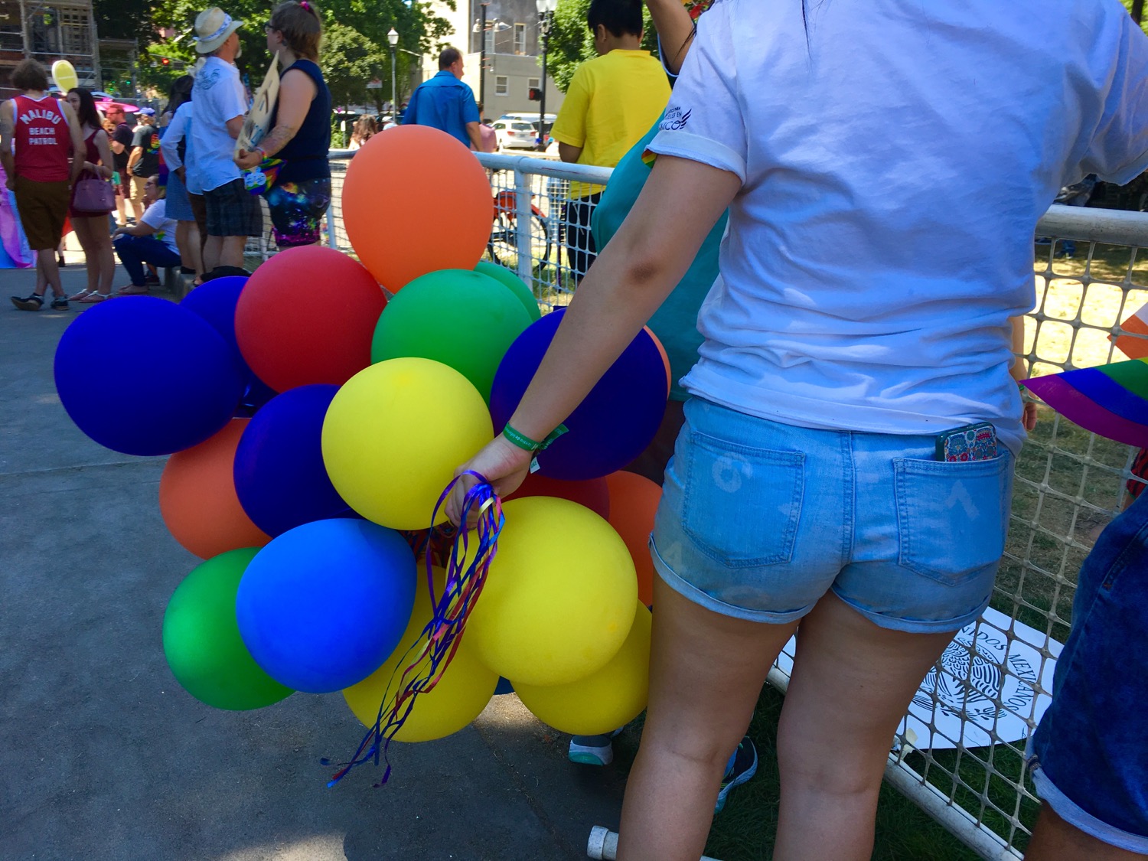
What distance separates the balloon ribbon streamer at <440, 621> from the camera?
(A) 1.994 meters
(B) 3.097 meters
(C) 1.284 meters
C
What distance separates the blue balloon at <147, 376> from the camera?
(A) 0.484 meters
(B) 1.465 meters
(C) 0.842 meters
B
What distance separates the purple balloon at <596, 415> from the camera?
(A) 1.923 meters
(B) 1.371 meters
B
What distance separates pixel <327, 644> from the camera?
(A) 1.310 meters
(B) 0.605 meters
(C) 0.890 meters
A
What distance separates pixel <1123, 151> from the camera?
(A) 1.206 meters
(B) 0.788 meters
A
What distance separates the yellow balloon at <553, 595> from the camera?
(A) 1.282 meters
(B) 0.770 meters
A
